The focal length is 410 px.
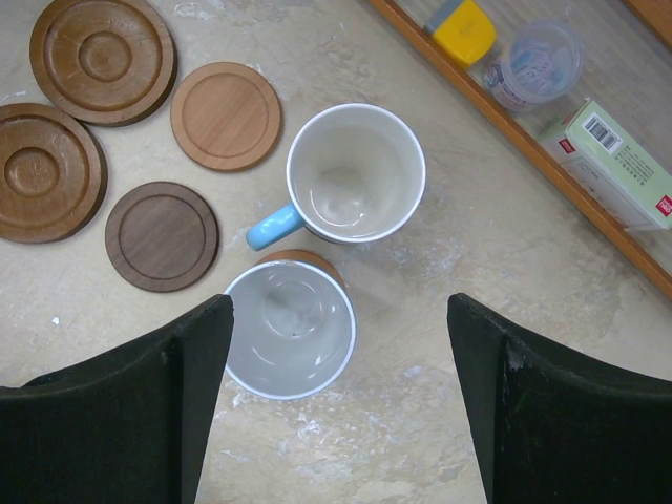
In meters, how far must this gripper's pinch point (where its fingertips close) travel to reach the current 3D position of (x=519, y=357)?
0.072

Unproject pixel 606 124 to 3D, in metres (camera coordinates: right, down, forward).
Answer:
(0.201, -0.102, 0.311)

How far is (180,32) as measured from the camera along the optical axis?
339 mm

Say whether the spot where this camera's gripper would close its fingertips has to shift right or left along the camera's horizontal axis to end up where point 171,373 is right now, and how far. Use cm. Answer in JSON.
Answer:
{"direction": "left", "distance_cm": 3.9}

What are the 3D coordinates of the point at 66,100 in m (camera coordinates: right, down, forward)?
(-0.219, -0.124, 0.322)

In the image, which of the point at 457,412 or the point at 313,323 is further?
the point at 457,412

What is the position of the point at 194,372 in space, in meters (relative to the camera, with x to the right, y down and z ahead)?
(-0.040, 0.031, 0.111)

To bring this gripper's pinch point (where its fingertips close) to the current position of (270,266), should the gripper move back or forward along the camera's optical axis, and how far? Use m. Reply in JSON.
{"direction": "forward", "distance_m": 0.093}

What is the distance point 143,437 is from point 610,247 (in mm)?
410

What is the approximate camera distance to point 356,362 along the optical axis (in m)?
0.353

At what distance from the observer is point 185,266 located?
333 mm

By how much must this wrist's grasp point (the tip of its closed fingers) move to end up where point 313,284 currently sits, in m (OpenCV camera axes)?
(-0.022, 0.005, 0.177)

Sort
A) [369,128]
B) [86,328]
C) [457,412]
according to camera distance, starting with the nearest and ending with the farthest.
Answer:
[369,128]
[86,328]
[457,412]

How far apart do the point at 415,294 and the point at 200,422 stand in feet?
0.865

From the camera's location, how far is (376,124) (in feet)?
0.834

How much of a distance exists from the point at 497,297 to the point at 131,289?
12.23 inches

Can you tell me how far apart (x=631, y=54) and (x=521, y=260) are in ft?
0.719

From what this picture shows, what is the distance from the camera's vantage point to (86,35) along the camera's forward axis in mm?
325

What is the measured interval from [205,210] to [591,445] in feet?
1.041

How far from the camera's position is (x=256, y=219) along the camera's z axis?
0.345 m

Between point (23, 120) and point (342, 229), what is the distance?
0.265m

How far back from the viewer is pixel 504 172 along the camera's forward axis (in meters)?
0.364

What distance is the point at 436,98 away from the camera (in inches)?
14.12

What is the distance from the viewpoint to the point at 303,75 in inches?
13.72

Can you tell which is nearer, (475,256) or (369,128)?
(369,128)

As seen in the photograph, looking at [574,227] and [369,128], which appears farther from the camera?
[574,227]

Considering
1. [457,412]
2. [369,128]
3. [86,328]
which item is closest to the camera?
[369,128]
